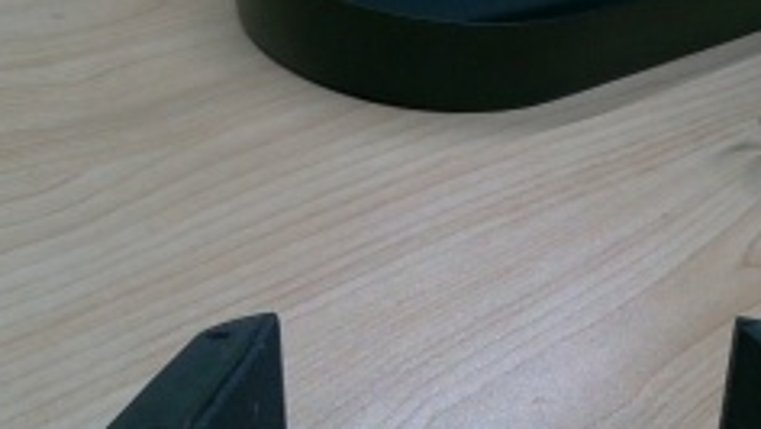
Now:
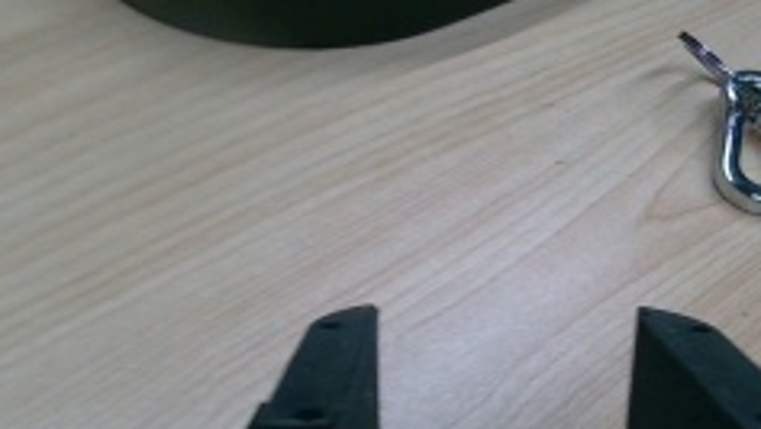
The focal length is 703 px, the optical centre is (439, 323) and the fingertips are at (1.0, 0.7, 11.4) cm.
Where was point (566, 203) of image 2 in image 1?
[675, 248]
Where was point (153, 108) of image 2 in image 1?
[318, 151]
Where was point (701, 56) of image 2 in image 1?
out of view
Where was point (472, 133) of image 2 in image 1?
[589, 188]
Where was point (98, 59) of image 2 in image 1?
[266, 109]
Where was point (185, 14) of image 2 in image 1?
[334, 76]
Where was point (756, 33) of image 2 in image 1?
out of view
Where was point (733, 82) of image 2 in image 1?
out of view
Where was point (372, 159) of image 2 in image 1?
[509, 203]
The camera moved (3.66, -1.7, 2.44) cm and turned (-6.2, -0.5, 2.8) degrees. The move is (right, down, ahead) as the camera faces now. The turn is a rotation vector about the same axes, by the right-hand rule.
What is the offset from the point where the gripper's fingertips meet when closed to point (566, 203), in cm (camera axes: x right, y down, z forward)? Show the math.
In image 1: (675, 248)
Lens distortion: small
Corrected for the turn = (675, 248) rotated by (6.2, 0.5, -2.8) degrees = (680, 158)
Disparity in x = 680 − 566 = 114 px
Pixels from centre = 680 − 439 = 241 px
Depth = (focal length × move right − pixels from centre × move ahead) ÷ disparity = (703 × 3.66 − 241 × 2.44) ÷ 114 = (2572.98 − 588.04) ÷ 114 = 1984.94 ÷ 114 = 17.4 cm
Right of the camera = (x − centre x) × depth ÷ focal length = (566 − 439) × 17.4 ÷ 703 = 3.1 cm
Down from the camera = (y − centre y) × depth ÷ focal length = (203 − 323) × 17.4 ÷ 703 = -3.0 cm
Offset = (right, down, depth) − fingertips = (3.1, -3.0, 17.4) − (1.0, 0.7, 11.4) = (2.1, -3.7, 6.0) cm
Is that point where the fingertips would close? no
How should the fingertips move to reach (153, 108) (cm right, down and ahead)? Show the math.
In image 1: (318, 151)
Lens distortion: small
Corrected for the turn = (318, 151) rotated by (6.2, 0.5, -2.8) degrees = (310, 74)
Disparity in x = 310 − 153 = 157 px
Pixels from centre = 310 − 439 = -129 px
Depth = (focal length × move right − pixels from centre × move ahead) ÷ disparity = (703 × 3.66 − (-129) × 2.44) ÷ 157 = (2572.98 − (-314.76)) ÷ 157 = 2887.74 ÷ 157 = 18.4 cm
Right of the camera = (x − centre x) × depth ÷ focal length = (153 − 439) × 18.4 ÷ 703 = -7.5 cm
Down from the camera = (y − centre y) × depth ÷ focal length = (108 − 323) × 18.4 ÷ 703 = -5.6 cm
Offset = (right, down, depth) − fingertips = (-7.5, -5.6, 18.4) − (1.0, 0.7, 11.4) = (-8.5, -6.3, 7.0) cm
Is that point where the fingertips would close? no
